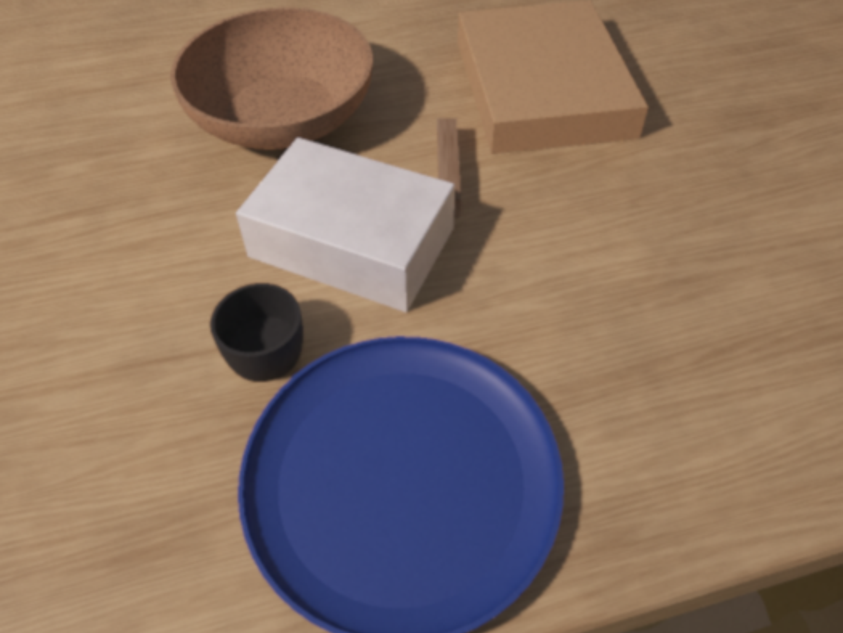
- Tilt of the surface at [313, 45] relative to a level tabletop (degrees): 53°
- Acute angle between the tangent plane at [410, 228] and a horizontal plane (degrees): 0°
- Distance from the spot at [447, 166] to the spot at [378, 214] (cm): 8.2 cm
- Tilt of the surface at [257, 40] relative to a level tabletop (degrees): 58°
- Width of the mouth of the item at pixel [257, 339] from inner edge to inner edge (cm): 4.4 cm
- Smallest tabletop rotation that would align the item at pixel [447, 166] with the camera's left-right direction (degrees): 90°
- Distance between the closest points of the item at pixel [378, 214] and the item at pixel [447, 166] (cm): 0.5 cm
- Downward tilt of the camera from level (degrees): 54°
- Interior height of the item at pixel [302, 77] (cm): 4.1 cm
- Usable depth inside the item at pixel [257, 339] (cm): 2.7 cm
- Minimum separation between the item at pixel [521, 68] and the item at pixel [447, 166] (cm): 2.1 cm
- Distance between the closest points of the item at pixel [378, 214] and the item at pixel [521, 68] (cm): 7.6 cm
